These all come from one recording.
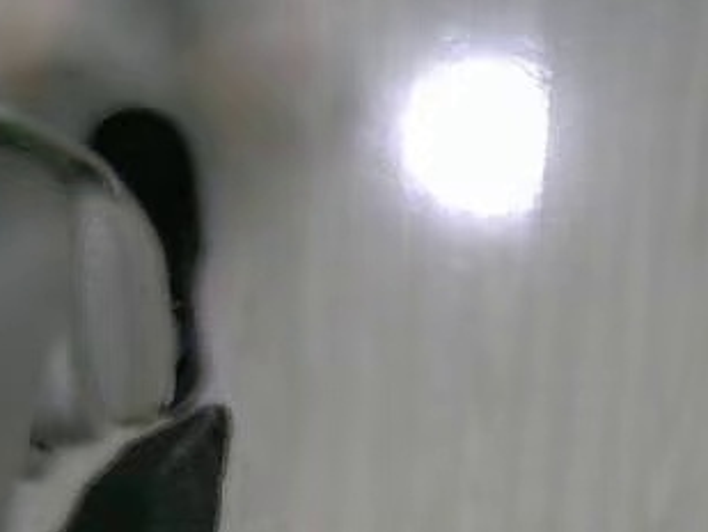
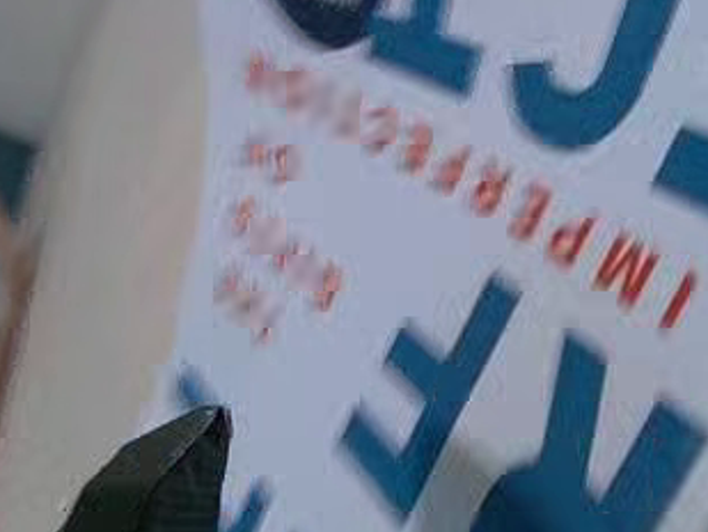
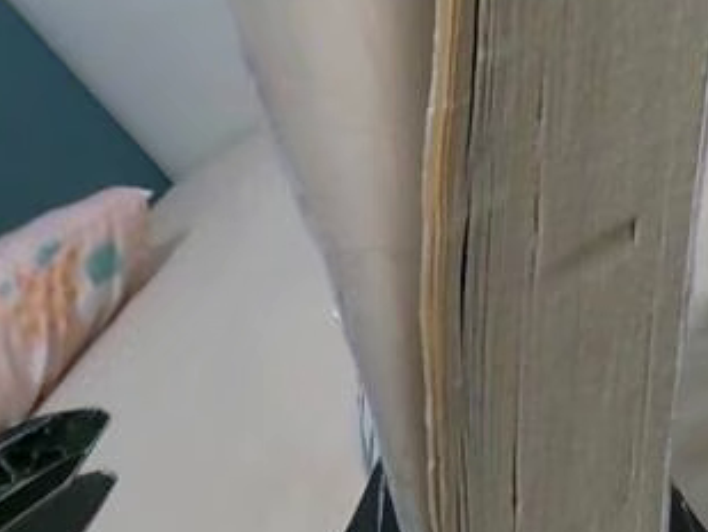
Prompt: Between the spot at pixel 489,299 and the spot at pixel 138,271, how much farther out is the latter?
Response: It's 103 centimeters farther away.

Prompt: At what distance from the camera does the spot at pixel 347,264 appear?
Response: That's 7 centimeters.

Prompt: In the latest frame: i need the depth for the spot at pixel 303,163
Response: 7 centimeters from the camera.

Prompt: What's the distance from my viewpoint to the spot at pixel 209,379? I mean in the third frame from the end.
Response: Approximately 59 centimeters.

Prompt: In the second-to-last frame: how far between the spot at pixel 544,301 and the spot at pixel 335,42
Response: ~7 centimeters

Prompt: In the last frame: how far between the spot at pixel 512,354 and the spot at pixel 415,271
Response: Roughly 1 centimeter in a straight line.

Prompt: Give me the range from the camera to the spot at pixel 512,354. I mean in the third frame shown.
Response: Estimated at 6 centimeters.

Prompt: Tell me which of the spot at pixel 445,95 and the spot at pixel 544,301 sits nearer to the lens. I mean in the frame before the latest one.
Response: The spot at pixel 544,301 is closer.

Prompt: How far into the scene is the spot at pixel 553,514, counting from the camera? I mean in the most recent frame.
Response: 6 centimeters from the camera.

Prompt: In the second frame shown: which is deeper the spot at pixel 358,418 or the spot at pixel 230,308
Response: The spot at pixel 230,308.

